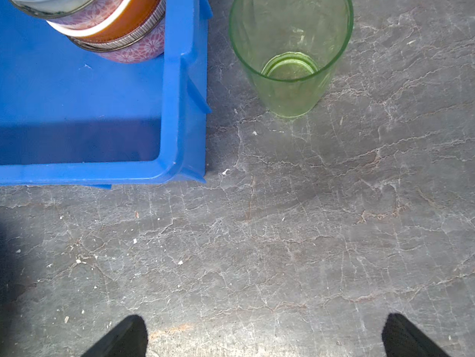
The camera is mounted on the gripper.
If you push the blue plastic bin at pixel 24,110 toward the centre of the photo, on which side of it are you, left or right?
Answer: left
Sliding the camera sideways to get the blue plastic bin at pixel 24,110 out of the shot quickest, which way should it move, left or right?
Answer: right
